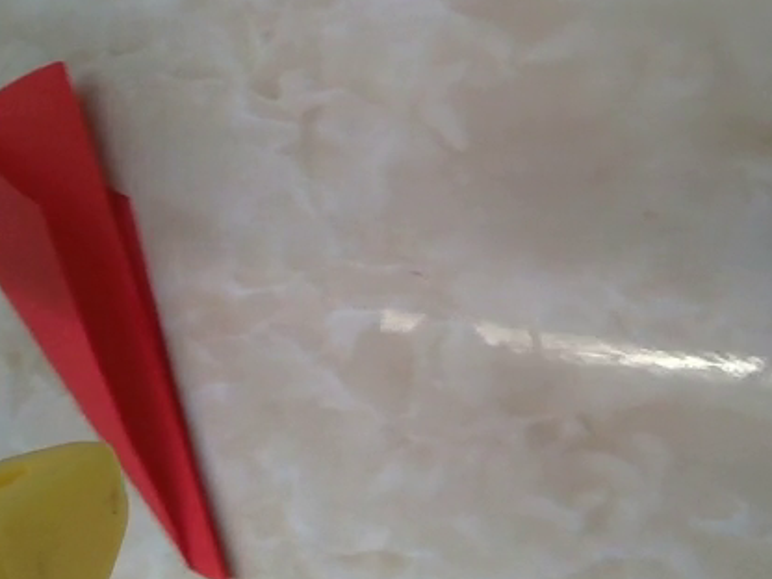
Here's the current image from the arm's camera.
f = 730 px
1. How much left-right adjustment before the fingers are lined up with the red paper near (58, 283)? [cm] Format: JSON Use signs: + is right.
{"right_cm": -13.1}
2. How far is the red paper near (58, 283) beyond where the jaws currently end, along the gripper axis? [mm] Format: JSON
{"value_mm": 124}
